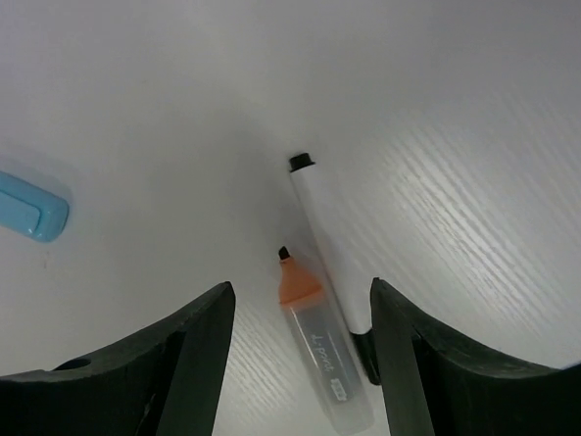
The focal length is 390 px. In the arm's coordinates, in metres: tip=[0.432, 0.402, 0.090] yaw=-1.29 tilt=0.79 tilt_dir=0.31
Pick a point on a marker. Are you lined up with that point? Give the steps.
Marker: pixel (349, 279)
Spot straight below the gripper: (308, 268)
Offset right in the picture ~ 0.021 m
Offset up in the picture ~ -0.006 m
Picture right, in the arm's axes = (cos(yaw), sin(yaw)) = (cos(-1.29), sin(-1.29)) = (0.277, -0.961)
Picture up, in the arm's axes = (-sin(yaw), cos(yaw)) = (0.961, 0.277)
Move = offset right * picture right + offset up * picture up = 0.021 * (0.277, -0.961) + (-0.006) * (0.961, 0.277) = (0.000, -0.022) m
Target = tip + move = (0.432, 0.402) + (0.000, -0.022) = (0.432, 0.380) m
Distance to move = sqrt(0.000**2 + (-0.022)**2) = 0.022 m
Lined up (within 0.02 m)? 0.022 >= 0.02, so no
